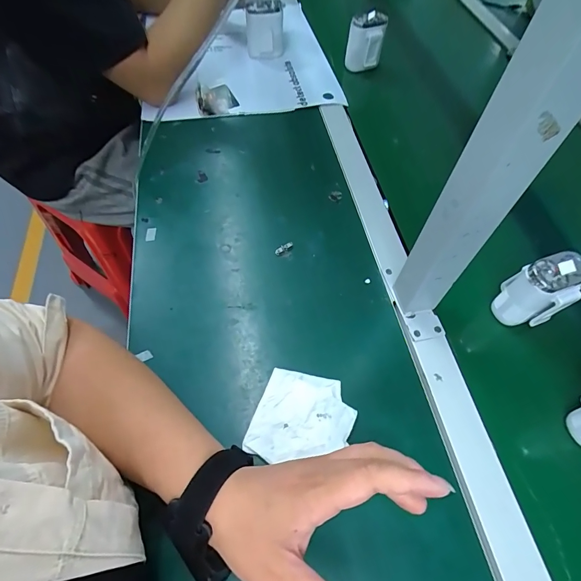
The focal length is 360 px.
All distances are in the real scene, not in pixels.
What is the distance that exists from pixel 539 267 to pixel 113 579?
0.43 m

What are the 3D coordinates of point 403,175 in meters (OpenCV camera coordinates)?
(0.353, -0.361, 1.135)

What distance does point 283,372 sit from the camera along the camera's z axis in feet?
1.21

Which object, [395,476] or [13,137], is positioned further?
[13,137]

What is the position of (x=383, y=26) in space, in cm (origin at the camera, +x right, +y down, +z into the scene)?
(16.0, -45.3, 62.1)

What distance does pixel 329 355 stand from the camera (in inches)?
15.65

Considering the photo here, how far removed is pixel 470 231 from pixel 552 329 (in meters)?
0.20

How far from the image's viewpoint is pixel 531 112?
20.8cm

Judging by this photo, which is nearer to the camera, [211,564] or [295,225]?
[211,564]

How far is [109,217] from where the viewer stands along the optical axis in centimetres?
79.8

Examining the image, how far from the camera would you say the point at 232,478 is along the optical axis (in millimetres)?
244

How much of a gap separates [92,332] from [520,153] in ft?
1.20

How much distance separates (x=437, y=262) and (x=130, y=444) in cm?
29.8

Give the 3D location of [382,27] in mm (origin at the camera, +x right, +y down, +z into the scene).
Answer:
(157, -450, 620)

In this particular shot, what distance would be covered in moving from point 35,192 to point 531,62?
88.1 centimetres

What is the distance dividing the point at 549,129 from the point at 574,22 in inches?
2.29

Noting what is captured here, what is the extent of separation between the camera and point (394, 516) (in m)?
0.31

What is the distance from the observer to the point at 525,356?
424 millimetres

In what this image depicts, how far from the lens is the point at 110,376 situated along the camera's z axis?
29.8 centimetres

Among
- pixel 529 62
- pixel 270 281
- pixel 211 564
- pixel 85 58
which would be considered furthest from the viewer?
pixel 85 58

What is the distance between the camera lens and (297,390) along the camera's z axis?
0.36 meters

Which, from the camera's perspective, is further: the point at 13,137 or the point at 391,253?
the point at 13,137

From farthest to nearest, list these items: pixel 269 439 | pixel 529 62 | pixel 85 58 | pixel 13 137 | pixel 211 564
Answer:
pixel 13 137 → pixel 85 58 → pixel 269 439 → pixel 211 564 → pixel 529 62
